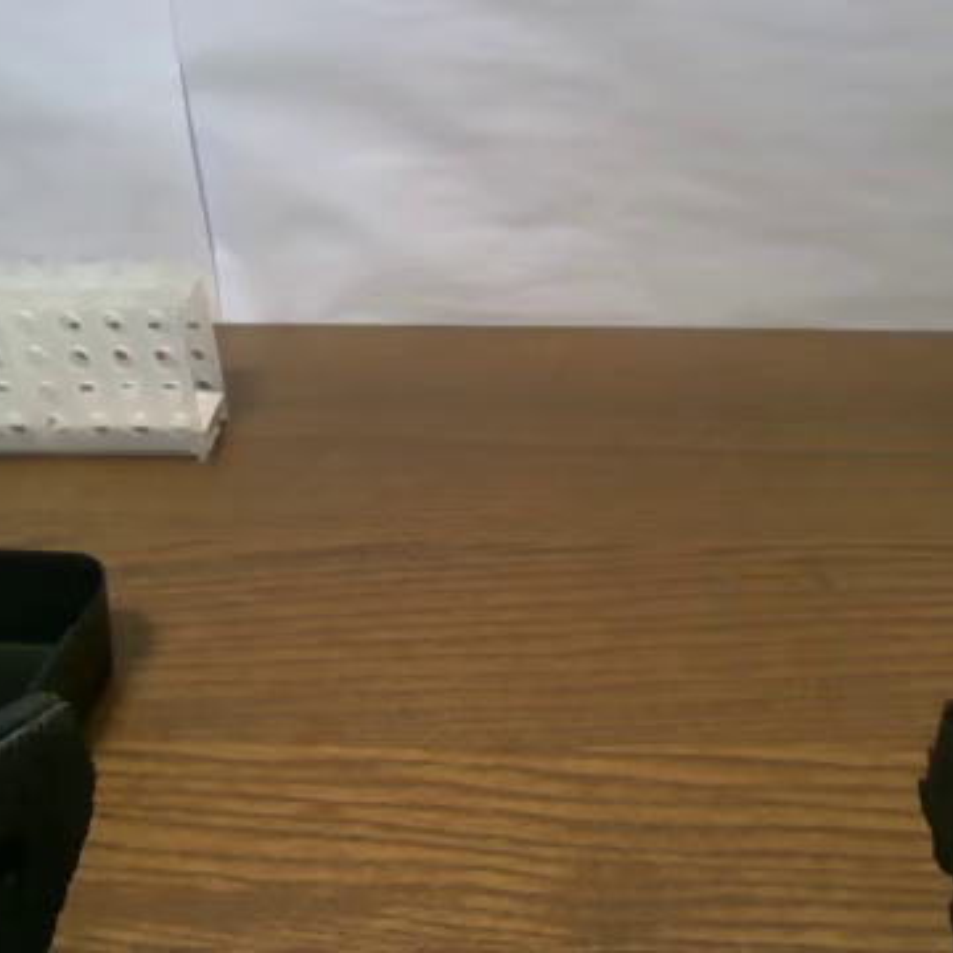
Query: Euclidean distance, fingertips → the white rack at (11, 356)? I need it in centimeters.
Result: 44.4 centimeters
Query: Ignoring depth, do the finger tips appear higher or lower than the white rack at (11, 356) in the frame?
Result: lower
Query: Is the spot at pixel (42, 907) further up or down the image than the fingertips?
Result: down
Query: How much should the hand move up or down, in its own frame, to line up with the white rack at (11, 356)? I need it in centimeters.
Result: down by 8.0 centimeters
